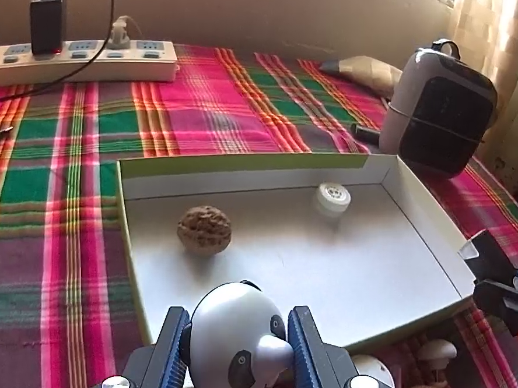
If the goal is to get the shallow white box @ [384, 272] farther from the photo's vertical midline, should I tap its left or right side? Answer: left
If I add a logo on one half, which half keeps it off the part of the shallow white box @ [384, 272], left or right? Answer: left
